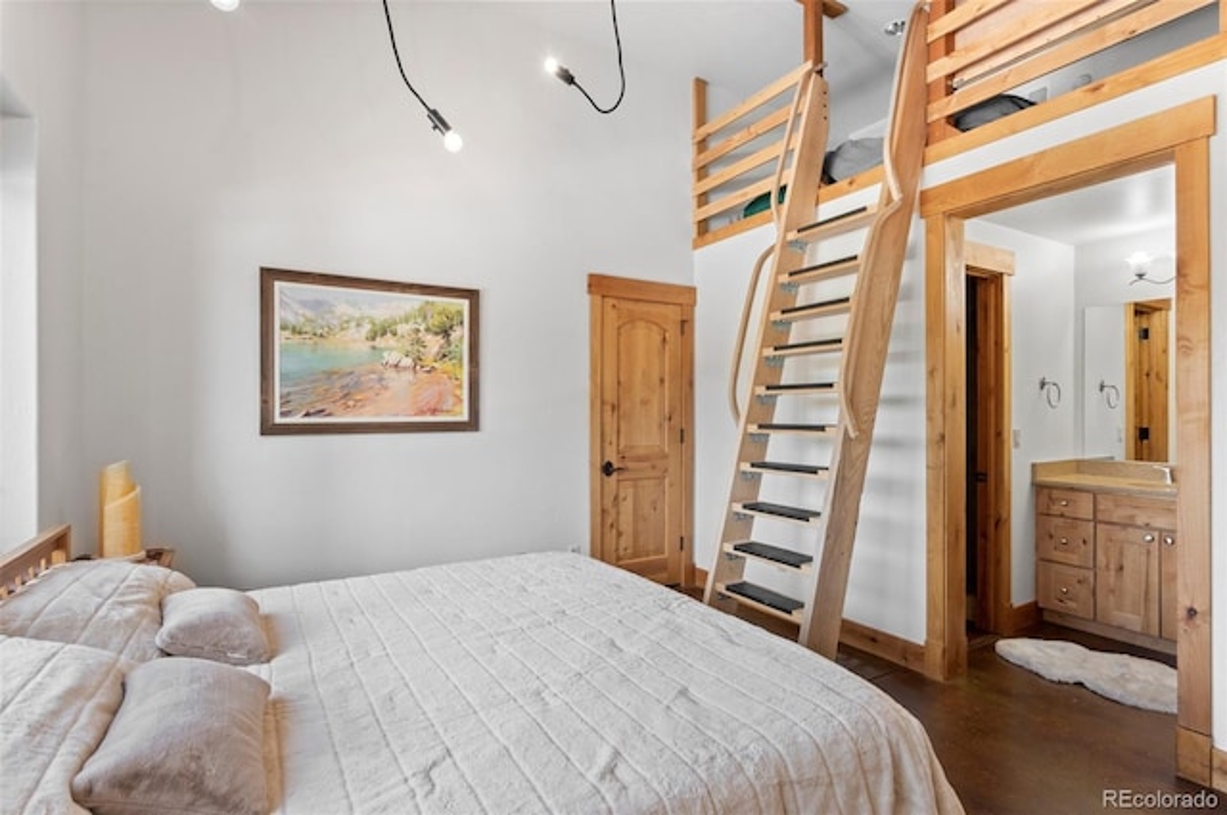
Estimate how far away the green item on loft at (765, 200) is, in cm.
394.4
